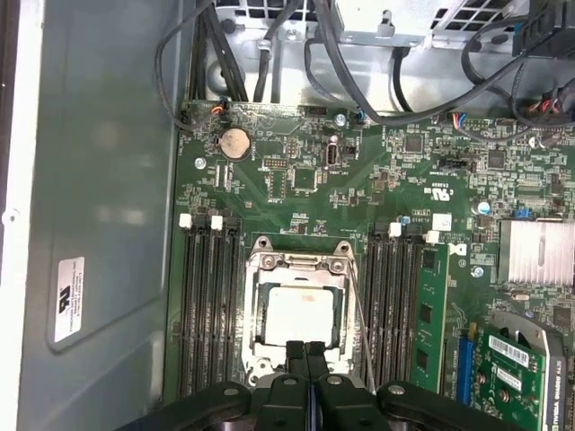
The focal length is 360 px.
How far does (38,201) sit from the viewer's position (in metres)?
0.113

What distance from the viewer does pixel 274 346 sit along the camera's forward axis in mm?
236

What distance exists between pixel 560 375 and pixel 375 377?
0.105 meters

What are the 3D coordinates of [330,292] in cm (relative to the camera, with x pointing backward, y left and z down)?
(-23.5, -3.0, 4.8)

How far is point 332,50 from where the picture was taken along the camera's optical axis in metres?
0.183

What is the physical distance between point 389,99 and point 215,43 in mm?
131

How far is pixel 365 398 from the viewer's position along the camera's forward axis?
0.332 ft

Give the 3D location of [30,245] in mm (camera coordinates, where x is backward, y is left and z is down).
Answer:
(-98, 71, 7)

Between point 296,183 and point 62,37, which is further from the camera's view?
point 296,183

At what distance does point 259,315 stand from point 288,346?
0.093 metres

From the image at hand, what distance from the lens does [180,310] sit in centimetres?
24.4

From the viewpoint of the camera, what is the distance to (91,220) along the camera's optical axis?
14.7cm

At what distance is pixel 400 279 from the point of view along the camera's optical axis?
0.790 ft

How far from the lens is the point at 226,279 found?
0.243 m

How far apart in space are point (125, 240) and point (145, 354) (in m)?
0.083

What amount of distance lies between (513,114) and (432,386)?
19.8 cm

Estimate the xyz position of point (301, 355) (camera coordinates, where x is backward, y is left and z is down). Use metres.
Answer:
(-0.139, -0.006, 0.053)

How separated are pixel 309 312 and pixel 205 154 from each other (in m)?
0.128

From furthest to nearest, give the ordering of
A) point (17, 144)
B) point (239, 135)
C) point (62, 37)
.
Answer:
point (239, 135)
point (62, 37)
point (17, 144)

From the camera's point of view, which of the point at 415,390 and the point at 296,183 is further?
the point at 296,183

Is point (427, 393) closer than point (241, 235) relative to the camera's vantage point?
Yes

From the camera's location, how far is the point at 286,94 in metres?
0.260

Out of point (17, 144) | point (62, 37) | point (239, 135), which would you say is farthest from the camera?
point (239, 135)
